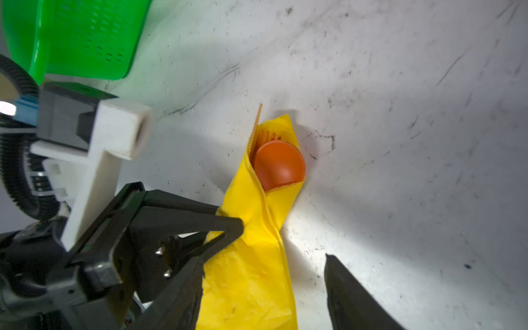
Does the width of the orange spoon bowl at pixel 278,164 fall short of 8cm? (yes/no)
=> Yes.
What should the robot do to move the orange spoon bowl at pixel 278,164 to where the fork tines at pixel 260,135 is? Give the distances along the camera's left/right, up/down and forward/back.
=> 1.4cm left, 2.1cm up, 0.5cm forward.
